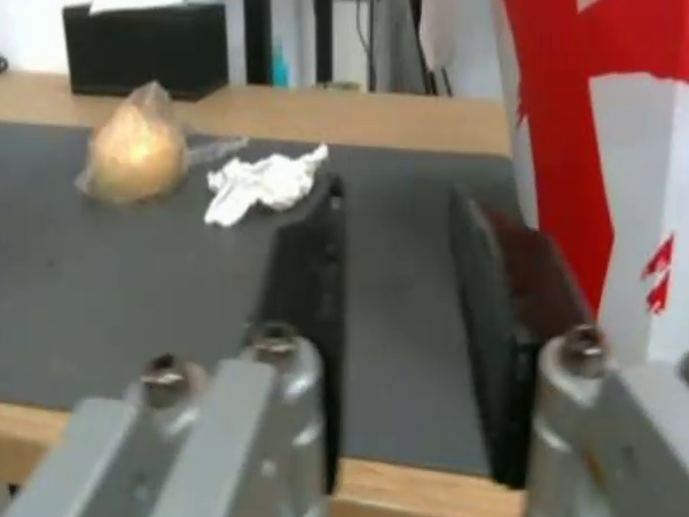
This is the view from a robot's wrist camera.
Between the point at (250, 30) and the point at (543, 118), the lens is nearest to the point at (543, 118).
